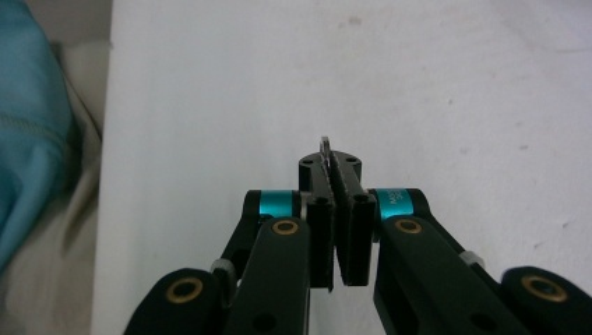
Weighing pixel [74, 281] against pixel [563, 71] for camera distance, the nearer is pixel [563, 71].
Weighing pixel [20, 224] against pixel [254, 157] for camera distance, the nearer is pixel [254, 157].
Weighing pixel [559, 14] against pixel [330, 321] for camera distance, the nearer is pixel [330, 321].
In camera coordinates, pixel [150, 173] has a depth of 0.16 m.
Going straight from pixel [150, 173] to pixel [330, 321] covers 0.12 m.
